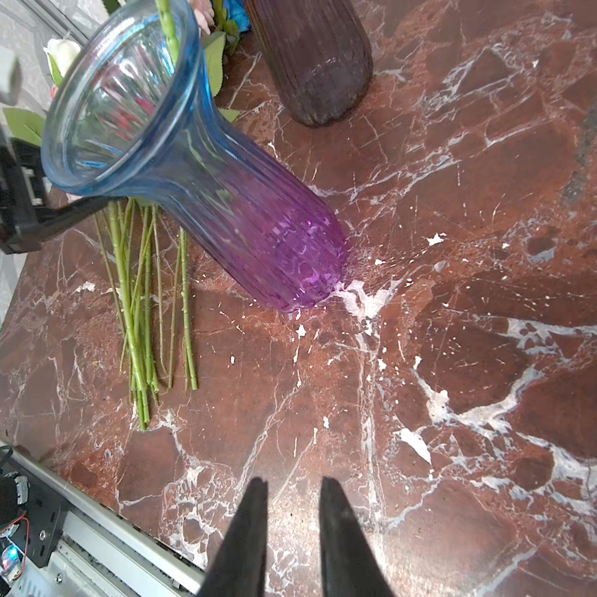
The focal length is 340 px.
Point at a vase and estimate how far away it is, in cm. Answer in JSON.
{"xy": [316, 46], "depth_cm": 30.1}
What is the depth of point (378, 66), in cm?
36.6
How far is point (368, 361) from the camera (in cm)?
29.1
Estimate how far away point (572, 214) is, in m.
0.250
